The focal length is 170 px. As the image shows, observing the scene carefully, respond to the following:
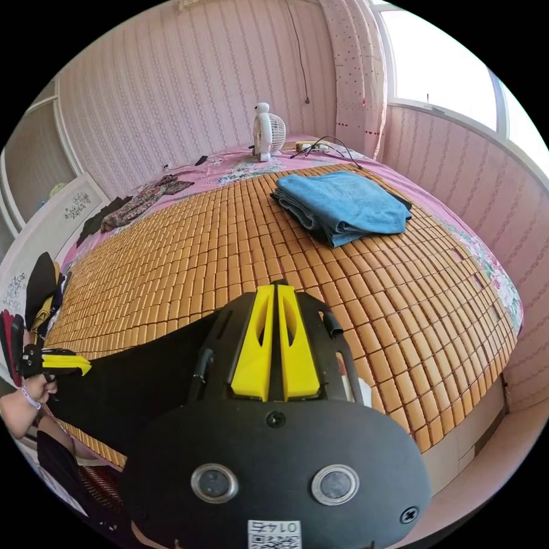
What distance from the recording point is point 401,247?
28.3cm

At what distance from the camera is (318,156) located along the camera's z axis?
0.729m

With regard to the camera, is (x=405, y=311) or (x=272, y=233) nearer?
(x=405, y=311)

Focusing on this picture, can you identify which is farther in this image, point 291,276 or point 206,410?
point 291,276

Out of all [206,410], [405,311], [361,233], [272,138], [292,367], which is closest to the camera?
[206,410]

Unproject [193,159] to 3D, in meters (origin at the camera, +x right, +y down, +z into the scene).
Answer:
(-0.750, -1.079, 1.292)

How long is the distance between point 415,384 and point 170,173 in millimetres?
1699

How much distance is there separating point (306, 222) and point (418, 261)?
0.770ft

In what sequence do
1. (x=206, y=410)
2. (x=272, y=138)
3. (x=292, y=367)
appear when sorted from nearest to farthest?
(x=206, y=410) < (x=292, y=367) < (x=272, y=138)

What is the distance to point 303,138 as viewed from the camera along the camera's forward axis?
1089mm

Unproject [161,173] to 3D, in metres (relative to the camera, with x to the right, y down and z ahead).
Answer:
(-1.050, -0.958, 1.239)

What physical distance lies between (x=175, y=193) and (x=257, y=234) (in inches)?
25.22

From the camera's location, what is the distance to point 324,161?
0.667 meters

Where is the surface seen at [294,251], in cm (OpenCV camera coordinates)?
(3.7, -4.2, 31.2)

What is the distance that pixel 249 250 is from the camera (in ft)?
1.108

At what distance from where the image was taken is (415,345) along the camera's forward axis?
6.66 inches

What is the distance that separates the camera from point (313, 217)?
1.015 feet

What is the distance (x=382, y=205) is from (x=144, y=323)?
1.824ft

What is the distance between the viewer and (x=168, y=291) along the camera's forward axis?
300 mm

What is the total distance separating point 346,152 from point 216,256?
888mm

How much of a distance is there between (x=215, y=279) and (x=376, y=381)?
0.297 m

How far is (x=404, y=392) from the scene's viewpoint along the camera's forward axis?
5.38 inches

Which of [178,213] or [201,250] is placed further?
[178,213]
